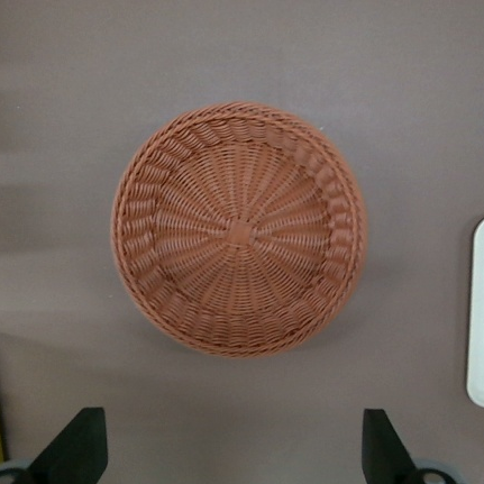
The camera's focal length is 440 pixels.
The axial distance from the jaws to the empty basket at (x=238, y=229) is 38.8 centimetres.
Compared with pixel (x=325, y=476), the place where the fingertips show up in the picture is higher.
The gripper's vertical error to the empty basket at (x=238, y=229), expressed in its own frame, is 4.5 centimetres up.
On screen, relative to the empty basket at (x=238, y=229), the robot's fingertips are lower.
